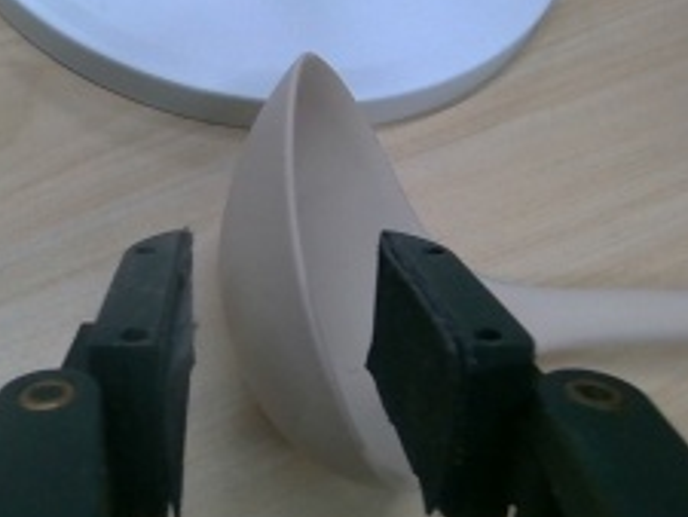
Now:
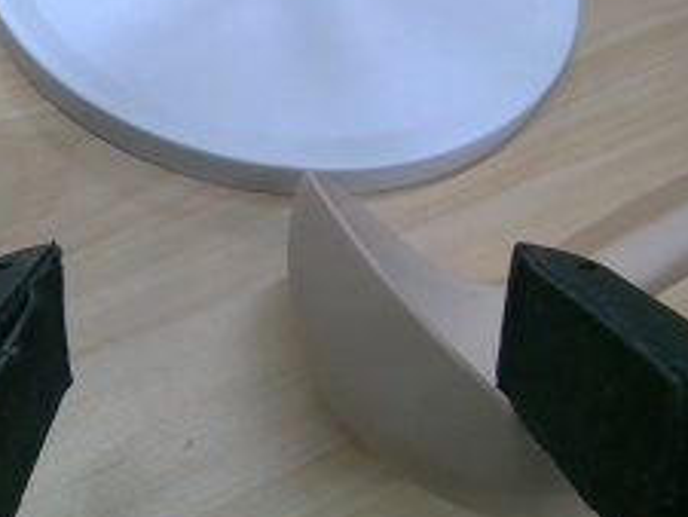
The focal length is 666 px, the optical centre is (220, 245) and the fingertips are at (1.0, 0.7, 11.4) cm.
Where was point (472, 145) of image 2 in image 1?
[450, 83]
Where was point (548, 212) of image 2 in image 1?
[525, 154]
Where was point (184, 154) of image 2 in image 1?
[155, 86]
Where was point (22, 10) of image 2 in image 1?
out of view
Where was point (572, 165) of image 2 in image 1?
[553, 106]
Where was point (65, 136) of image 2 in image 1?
[30, 64]
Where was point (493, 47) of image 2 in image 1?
out of view
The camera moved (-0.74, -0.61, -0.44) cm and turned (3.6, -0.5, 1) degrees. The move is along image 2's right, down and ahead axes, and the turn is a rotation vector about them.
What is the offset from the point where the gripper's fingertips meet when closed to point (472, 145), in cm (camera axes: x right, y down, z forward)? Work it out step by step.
Same point in image 1: (450, 83)
Lens distortion: small
Corrected for the turn = (450, 83) rotated by (-3.6, 0.5, -1) degrees = (451, 122)
Shift in y = 122 - 145 = -23 px
Pixels from centre = 122 - 245 = -123 px
Depth = (focal length × move down - pixels from centre × move ahead) / shift = (666 × (-0.61) - (-123) × (-0.44)) / (-23) = (-406.26 - 54.12) / (-23) = -460.38 / (-23) = 20.0 cm
Right of the camera = (x - centre x) × depth / focal length = (472 - 220) × 20.0 / 666 = 7.6 cm
Down from the camera = (y - centre y) × depth / focal length = (145 - 245) × 20.0 / 666 = -3.0 cm
From the fingertips = (right, down, depth) - fingertips = (7.6, -3.0, 20.0) - (1.0, 0.7, 11.4) = (6.6, -3.7, 8.6) cm
Is that point where the fingertips would close? no
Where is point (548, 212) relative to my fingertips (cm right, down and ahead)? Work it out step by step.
Same point in image 1: (525, 154)
Lens distortion: small
Corrected for the turn = (525, 154) rotated by (-3.6, 0.5, -1) degrees = (529, 191)
Shift in y = 191 - 212 = -21 px
Pixels from centre = 191 - 245 = -54 px
Depth = (focal length × move down - pixels from centre × move ahead) / shift = (666 × (-0.61) - (-54) × (-0.44)) / (-21) = (-406.26 - 23.76) / (-21) = -430.02 / (-21) = 20.5 cm
Right of the camera = (x - centre x) × depth / focal length = (548 - 220) × 20.5 / 666 = 10.1 cm
Down from the camera = (y - centre y) × depth / focal length = (212 - 245) × 20.5 / 666 = -1.0 cm
From the fingertips = (right, down, depth) - fingertips = (10.1, -1.0, 20.5) - (1.0, 0.7, 11.4) = (9.1, -1.7, 9.1) cm
Is that point where the fingertips would close? no
